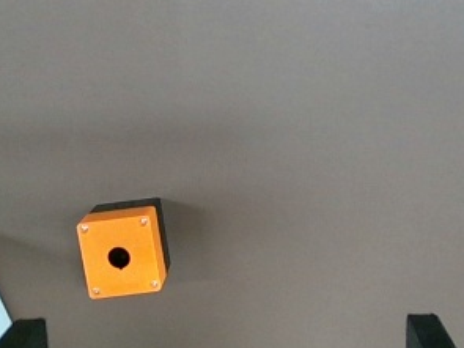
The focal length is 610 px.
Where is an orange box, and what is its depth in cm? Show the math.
Position in the image: (123, 235)
Edges: (82, 254), (166, 243)
Apparent size = √((166 - 82)² + (254 - 243)²) = 85 px
Actual size ≈ 8.2 cm
Depth = focal length × actual size / apparent size = 610 × 8.2 / 85 = 58.8 cm
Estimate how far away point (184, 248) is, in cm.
65.7
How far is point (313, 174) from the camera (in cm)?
64.6
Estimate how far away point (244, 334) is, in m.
0.671
